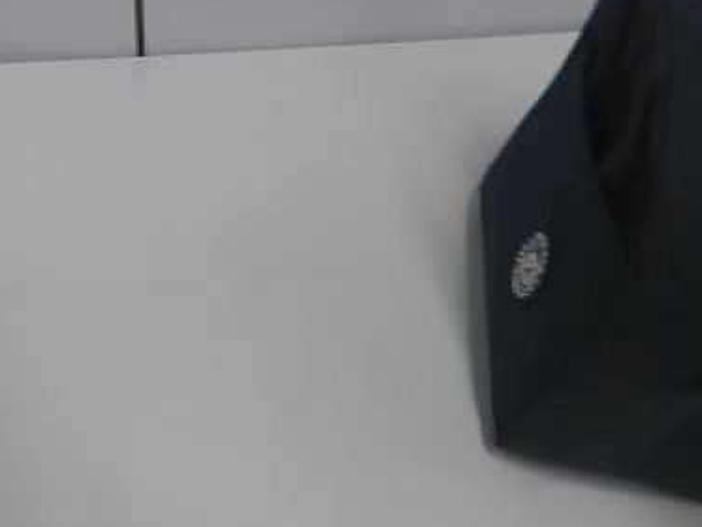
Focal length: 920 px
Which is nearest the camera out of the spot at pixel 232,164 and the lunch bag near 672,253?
The lunch bag near 672,253.

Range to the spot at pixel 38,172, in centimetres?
Around 52.6 centimetres.

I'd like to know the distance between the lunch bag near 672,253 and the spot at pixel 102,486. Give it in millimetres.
Around 255 millimetres.

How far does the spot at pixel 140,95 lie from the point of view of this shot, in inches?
Around 22.8 inches.

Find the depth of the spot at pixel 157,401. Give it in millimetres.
Around 435 millimetres.

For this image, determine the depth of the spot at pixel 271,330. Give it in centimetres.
Around 46.8 centimetres.

